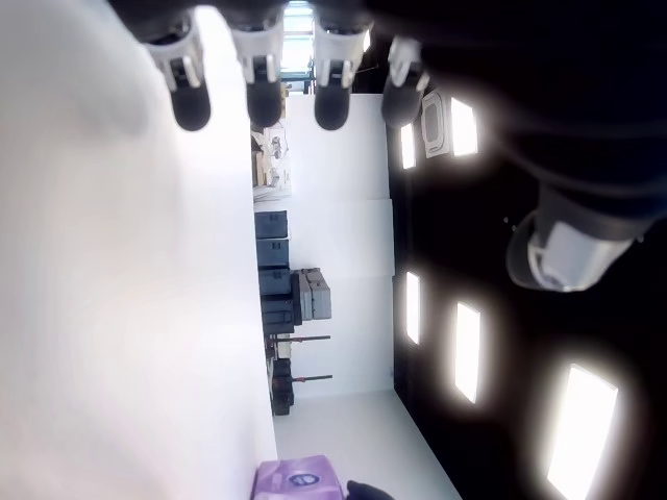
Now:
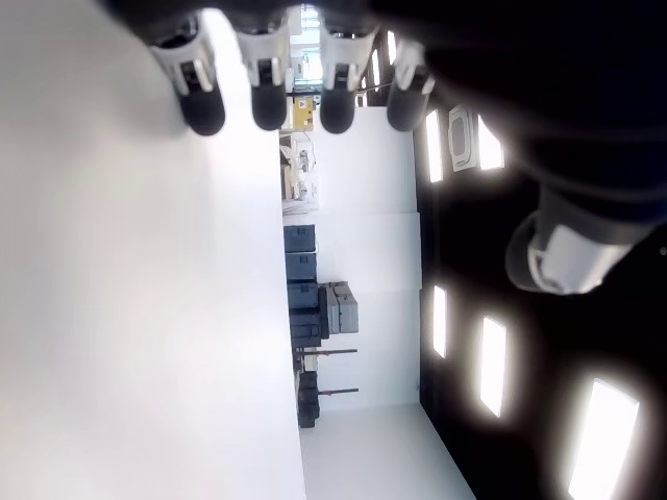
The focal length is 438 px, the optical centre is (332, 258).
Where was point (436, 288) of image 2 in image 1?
[409, 274]
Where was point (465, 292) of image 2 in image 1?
[439, 279]
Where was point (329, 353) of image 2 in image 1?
[303, 340]
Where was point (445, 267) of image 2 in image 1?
[418, 254]
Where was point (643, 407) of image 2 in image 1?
[622, 393]
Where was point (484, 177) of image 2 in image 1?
[457, 163]
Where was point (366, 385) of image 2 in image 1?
[340, 372]
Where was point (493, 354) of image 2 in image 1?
[468, 340]
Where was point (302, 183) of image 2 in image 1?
[275, 170]
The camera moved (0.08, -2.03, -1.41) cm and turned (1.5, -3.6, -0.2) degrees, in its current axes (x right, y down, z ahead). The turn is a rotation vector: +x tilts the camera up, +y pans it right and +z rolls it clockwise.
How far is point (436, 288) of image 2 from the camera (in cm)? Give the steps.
In image 1: (409, 274)
Lens distortion: small
With the camera's turn undone = (409, 274) rotated by (-1.5, 3.6, 0.2) degrees = (438, 286)
Parallax in x = 438 - 436 = 2 px, too small to triangulate
Depth ≈ 401.9 cm
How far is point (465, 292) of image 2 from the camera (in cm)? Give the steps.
In image 1: (439, 279)
Lens distortion: small
With the camera's turn undone = (439, 279) rotated by (-1.5, 3.6, 0.2) degrees = (469, 291)
Parallax in x = 469 - 465 = 4 px, too small to triangulate
Depth ≈ 345.0 cm
